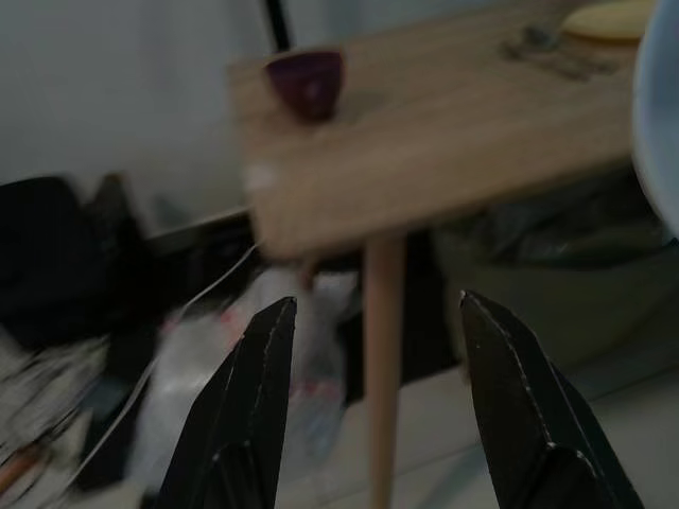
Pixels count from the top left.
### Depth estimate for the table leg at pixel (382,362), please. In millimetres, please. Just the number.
534

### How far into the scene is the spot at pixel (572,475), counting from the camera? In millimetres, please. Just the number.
66

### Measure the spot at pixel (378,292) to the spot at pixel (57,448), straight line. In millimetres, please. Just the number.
967

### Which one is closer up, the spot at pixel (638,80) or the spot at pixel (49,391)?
spot at pixel (638,80)

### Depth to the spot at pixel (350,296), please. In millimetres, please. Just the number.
1174

